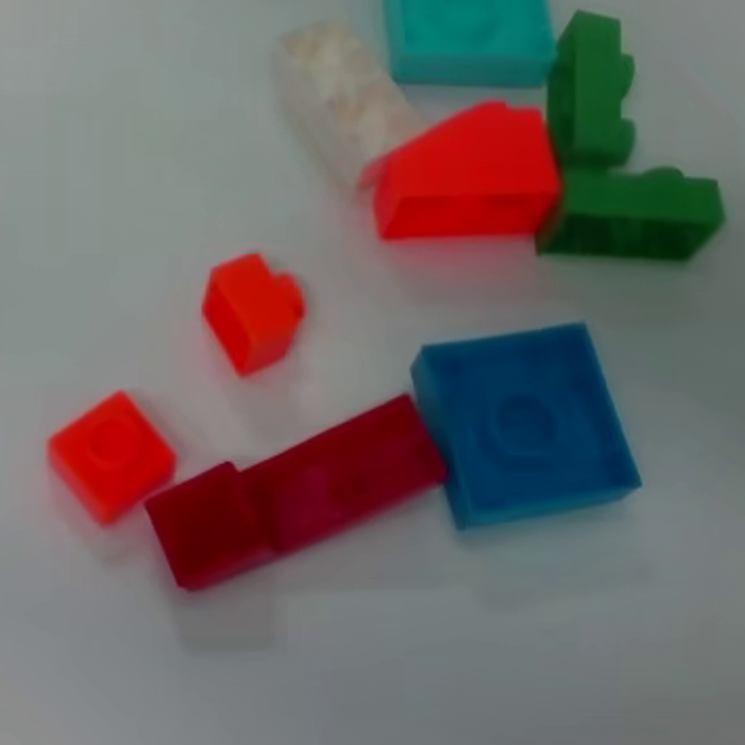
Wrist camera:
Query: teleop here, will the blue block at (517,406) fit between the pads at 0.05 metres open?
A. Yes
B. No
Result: A
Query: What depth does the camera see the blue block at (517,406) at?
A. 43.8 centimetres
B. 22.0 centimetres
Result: B
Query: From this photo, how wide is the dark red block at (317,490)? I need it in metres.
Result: 0.016 metres
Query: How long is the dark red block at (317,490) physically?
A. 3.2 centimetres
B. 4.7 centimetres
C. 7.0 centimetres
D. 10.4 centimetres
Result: A
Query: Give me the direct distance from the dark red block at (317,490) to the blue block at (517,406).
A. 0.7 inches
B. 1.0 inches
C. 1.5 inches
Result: C
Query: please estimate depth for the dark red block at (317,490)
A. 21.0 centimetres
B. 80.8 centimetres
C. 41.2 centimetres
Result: A
